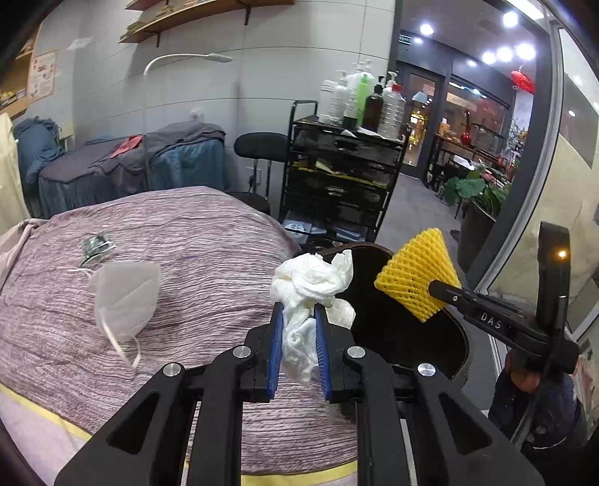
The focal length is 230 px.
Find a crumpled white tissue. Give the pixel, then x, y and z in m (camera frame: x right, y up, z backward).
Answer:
(311, 284), at (0.006, -0.019, -0.125)

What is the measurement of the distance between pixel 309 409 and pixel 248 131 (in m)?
1.27

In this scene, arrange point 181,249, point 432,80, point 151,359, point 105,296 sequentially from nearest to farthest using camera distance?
point 105,296
point 151,359
point 181,249
point 432,80

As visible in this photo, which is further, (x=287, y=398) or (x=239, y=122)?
(x=239, y=122)

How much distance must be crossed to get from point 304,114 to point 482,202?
1.71m

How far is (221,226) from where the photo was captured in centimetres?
31.0

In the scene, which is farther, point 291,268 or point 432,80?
point 432,80

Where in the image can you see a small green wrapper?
(96, 245)

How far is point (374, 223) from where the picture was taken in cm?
75.6

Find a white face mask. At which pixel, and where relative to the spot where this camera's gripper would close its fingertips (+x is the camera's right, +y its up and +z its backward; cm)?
[125,295], offset (-17.7, -1.1, -5.0)

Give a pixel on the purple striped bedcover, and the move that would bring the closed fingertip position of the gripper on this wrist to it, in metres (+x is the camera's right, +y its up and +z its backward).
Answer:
(195, 239), offset (-0.142, 0.050, -0.157)

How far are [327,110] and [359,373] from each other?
0.83 m

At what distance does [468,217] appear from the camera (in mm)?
1576

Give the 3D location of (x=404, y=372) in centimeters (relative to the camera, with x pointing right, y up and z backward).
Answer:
(3.7, -4.4, -6.8)

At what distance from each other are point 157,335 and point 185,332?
0.152ft

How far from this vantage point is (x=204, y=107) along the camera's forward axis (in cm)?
106.6

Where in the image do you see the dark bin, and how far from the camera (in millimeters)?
(404, 337), 413 millimeters

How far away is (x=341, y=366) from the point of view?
0.07 meters

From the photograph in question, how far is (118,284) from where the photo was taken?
0.551 ft

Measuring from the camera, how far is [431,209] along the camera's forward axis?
264.8 centimetres

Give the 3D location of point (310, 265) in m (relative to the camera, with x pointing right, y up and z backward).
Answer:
(0.006, -0.009, -0.135)

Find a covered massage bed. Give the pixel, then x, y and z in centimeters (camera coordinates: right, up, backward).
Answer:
(124,165), at (-62.6, 30.4, -59.3)

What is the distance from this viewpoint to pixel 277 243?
327 mm
